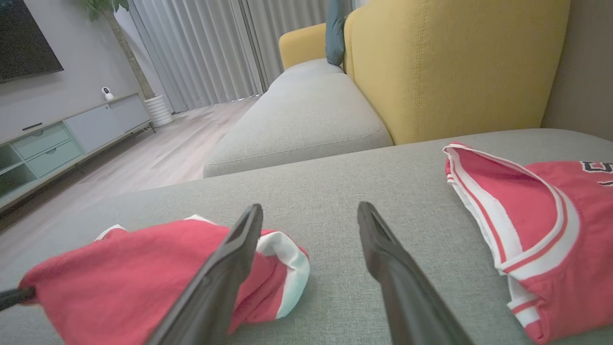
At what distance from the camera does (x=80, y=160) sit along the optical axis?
80.46 inches

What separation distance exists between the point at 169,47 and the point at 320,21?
2.258 m

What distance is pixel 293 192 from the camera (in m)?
0.358

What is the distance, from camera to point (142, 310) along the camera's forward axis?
178 mm

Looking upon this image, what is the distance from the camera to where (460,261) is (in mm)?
211

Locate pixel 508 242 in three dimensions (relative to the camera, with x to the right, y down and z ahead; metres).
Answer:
(0.164, 0.040, 0.188)

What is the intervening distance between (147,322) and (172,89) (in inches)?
177.43

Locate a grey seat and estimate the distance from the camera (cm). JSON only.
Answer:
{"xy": [297, 120], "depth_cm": 74.2}

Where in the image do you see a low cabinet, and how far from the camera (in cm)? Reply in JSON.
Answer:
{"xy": [57, 143], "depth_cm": 186.6}

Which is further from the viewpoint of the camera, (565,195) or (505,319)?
(565,195)

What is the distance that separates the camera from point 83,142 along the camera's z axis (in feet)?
6.775

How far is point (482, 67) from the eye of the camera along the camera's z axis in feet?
1.486

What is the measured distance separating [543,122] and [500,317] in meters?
0.587

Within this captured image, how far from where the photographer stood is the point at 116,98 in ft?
8.029

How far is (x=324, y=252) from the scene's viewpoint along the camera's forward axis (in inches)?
9.87

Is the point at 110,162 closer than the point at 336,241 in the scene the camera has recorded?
No

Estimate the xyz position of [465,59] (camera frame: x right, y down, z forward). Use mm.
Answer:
(311, -261, 450)

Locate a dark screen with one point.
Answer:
(24, 39)

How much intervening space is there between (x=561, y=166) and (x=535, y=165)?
0.078 ft
